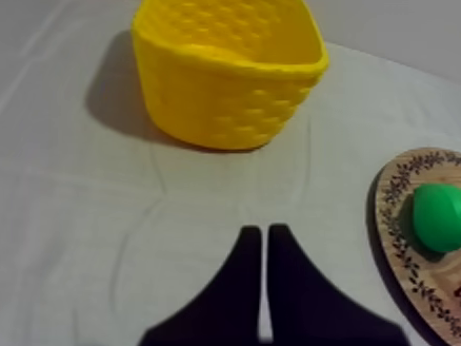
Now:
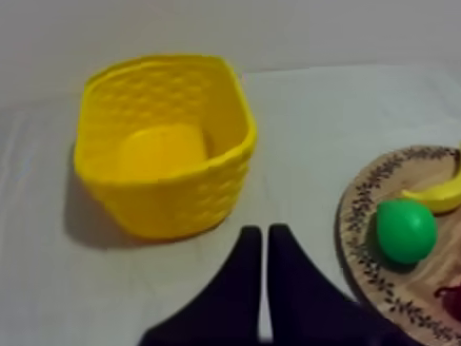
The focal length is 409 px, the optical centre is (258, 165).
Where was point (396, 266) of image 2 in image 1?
[424, 250]
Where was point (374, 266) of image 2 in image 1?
[403, 242]
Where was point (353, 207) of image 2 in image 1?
[391, 181]
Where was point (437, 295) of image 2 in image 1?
[457, 294]
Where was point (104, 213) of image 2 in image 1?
[131, 104]
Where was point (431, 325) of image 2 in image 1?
[449, 319]
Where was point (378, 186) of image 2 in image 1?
[417, 172]
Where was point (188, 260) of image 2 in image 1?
[210, 173]
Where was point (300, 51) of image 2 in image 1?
[365, 34]
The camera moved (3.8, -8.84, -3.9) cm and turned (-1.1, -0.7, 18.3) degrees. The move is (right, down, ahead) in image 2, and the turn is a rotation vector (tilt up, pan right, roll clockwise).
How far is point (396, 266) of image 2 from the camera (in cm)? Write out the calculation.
Match in image 1: (424, 250)
Lens distortion: too large to triangulate
Depth by eye: about 41.9 cm
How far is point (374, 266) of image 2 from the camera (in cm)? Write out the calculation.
Match in image 1: (403, 242)
Lens distortion: too large to triangulate
Depth by eye: about 41.7 cm
